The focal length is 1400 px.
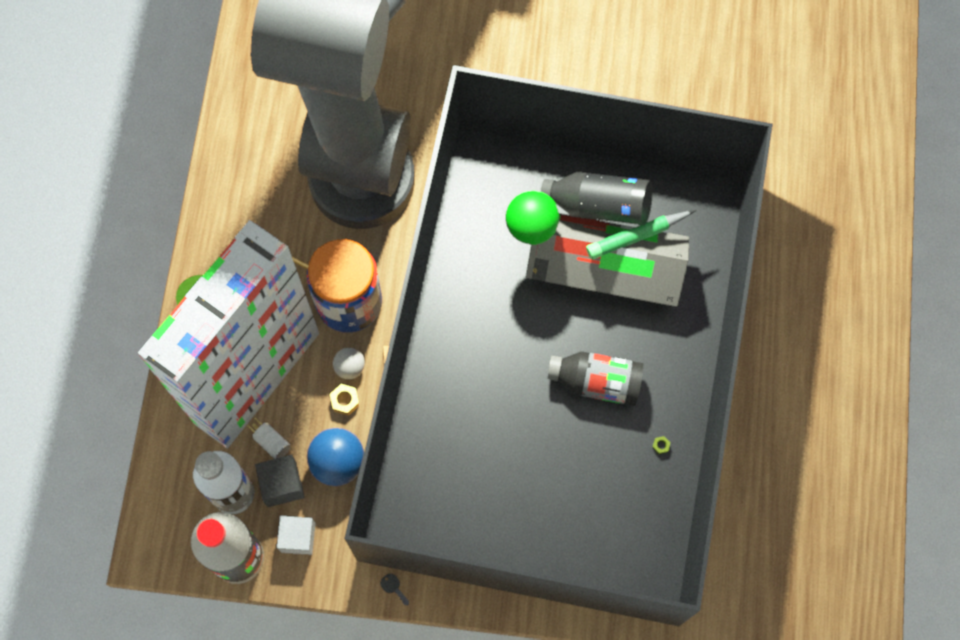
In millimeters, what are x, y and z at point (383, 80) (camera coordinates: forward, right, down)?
(1926, -133, -329)

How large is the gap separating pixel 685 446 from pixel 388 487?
0.376 meters

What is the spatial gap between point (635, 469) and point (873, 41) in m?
0.699

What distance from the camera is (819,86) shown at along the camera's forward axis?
1.923 meters

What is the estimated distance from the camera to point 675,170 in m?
1.881

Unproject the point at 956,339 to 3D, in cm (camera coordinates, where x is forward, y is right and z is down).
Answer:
(260.6, 88.6, 3.6)

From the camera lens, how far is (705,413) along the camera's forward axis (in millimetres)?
1776

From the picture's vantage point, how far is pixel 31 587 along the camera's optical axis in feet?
8.086

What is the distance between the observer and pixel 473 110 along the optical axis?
1838 mm

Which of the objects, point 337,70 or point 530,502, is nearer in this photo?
point 337,70

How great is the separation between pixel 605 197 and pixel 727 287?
228 millimetres

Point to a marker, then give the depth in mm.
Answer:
[634,234], 1739 mm

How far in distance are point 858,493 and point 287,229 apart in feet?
2.651

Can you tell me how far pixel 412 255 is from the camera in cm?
166.4

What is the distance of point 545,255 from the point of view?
69.49 inches

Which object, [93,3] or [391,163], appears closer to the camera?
[391,163]

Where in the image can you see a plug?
[270,440]

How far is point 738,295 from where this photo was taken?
66.81 inches

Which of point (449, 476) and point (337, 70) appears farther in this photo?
point (449, 476)
